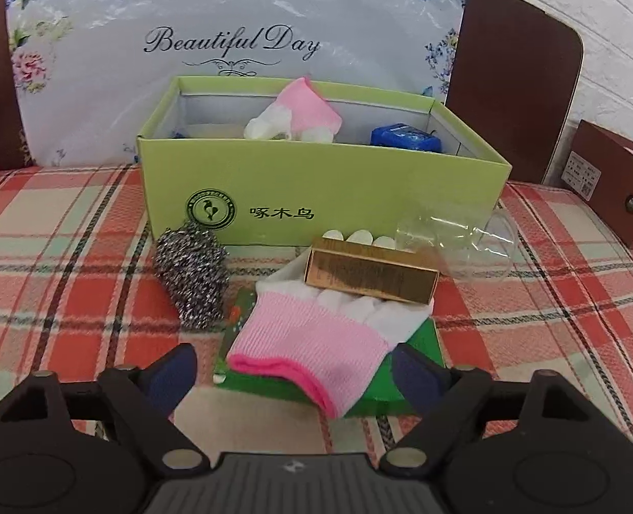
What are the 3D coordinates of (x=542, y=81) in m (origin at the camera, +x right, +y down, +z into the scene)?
(0.299, -0.226, 0.393)

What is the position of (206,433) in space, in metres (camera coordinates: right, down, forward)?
(-0.056, 0.091, 0.174)

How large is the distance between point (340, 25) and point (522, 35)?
0.231m

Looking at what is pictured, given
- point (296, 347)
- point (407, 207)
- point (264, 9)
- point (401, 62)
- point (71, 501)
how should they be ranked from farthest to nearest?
point (401, 62) → point (264, 9) → point (407, 207) → point (296, 347) → point (71, 501)

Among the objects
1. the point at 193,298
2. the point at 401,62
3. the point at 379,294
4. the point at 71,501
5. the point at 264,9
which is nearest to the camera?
the point at 71,501

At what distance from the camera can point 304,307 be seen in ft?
0.698

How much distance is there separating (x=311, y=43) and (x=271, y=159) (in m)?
0.179

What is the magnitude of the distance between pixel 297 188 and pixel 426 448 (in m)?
0.213

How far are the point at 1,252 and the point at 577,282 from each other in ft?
1.747

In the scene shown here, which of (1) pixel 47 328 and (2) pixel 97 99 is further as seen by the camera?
(2) pixel 97 99

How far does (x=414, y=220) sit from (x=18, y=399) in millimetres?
275

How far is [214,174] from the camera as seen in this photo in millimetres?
240

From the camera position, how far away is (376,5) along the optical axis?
31.7cm

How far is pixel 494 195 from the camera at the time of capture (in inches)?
11.23

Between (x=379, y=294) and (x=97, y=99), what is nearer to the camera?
(x=379, y=294)

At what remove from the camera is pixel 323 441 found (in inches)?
7.12

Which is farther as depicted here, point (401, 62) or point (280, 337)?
point (401, 62)

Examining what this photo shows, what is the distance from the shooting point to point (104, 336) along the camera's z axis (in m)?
0.204

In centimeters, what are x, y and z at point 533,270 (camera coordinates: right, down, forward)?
(21.0, 1.3, 32.4)

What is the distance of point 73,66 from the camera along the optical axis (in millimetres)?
291

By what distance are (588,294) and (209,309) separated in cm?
35.0

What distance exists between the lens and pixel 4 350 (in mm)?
176

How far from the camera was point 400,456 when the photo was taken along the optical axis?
0.201 ft
